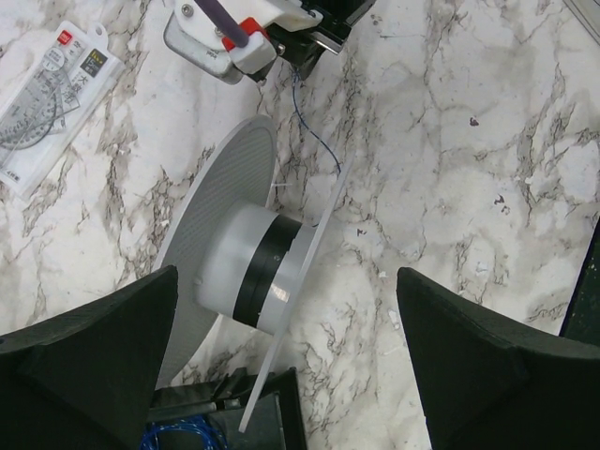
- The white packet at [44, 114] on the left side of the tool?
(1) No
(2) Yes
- (2) Yes
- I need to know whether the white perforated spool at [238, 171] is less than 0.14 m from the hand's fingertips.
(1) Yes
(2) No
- (1) Yes
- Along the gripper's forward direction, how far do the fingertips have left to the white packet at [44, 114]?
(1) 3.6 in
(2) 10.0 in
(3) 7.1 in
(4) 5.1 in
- (2) 10.0 in
